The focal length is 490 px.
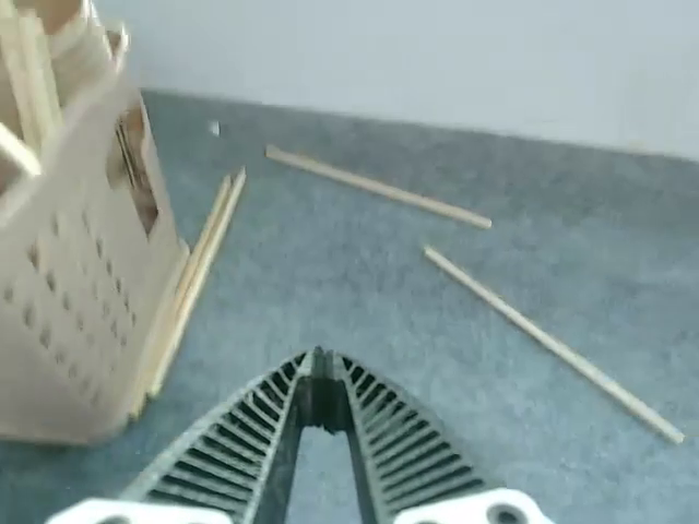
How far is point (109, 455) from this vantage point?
248 millimetres

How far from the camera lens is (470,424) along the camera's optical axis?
27.7cm

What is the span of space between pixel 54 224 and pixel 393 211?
0.24 m

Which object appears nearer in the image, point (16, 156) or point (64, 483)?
point (16, 156)

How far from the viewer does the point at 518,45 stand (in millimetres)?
418

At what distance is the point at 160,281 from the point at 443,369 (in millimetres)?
183

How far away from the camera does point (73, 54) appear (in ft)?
0.60

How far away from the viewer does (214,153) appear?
0.40m

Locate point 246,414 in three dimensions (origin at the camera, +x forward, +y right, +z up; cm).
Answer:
(10.2, -2.4, -3.2)

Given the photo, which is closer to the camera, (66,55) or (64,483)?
(66,55)

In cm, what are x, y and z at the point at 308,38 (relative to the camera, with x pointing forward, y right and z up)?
(42.0, -4.7, 19.0)

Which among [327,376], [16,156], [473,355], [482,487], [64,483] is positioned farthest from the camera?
[473,355]

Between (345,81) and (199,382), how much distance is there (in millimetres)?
298

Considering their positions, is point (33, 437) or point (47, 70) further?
point (33, 437)

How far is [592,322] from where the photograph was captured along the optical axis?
33.1 cm

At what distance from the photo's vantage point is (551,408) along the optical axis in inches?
11.36

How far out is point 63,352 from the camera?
210mm

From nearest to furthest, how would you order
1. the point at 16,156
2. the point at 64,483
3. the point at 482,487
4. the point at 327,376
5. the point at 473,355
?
the point at 482,487, the point at 327,376, the point at 16,156, the point at 64,483, the point at 473,355

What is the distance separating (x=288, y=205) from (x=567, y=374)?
8.95 inches

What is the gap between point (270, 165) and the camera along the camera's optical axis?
0.40 meters

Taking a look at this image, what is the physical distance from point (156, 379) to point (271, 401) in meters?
0.19

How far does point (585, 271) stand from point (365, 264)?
6.37 inches

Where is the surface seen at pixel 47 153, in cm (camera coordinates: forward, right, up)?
(18.2, -11.6, 4.0)
